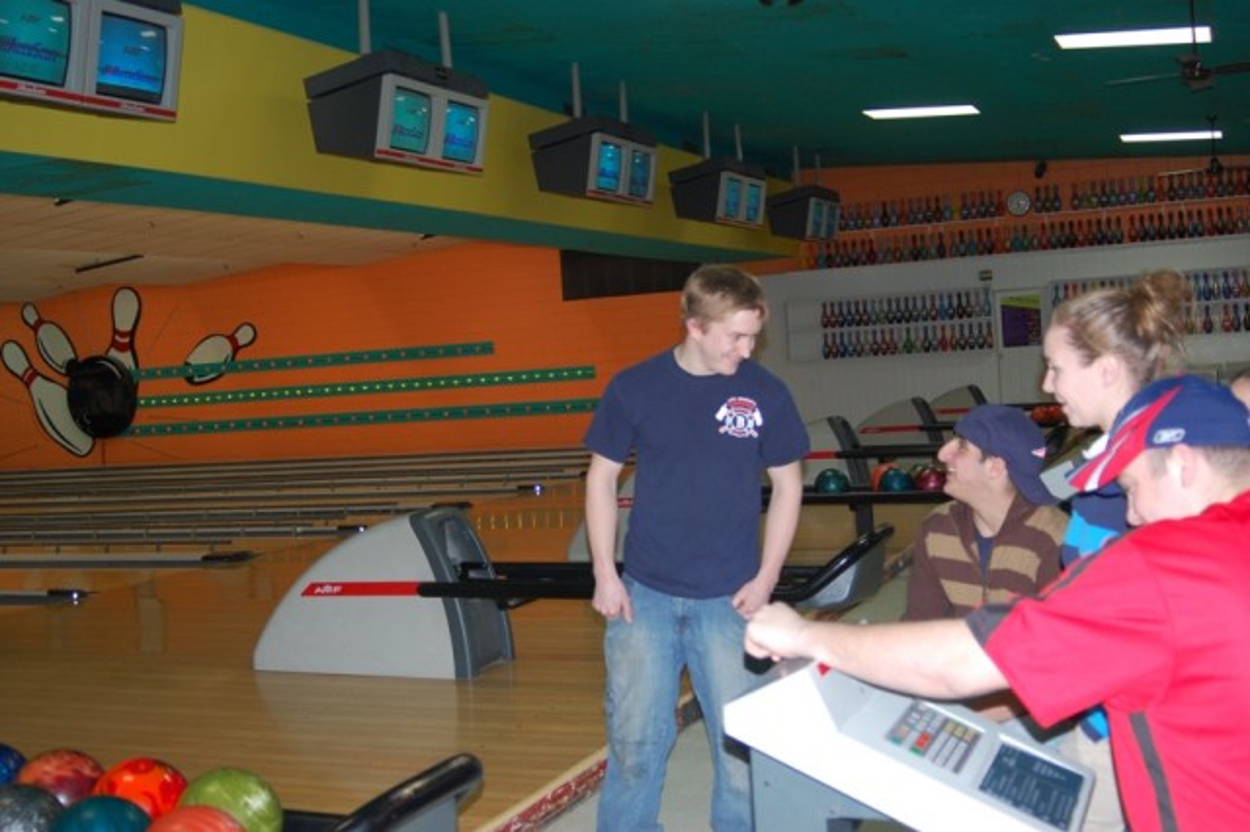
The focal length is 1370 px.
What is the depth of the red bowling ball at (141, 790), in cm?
218.8
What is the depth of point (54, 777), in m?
2.268
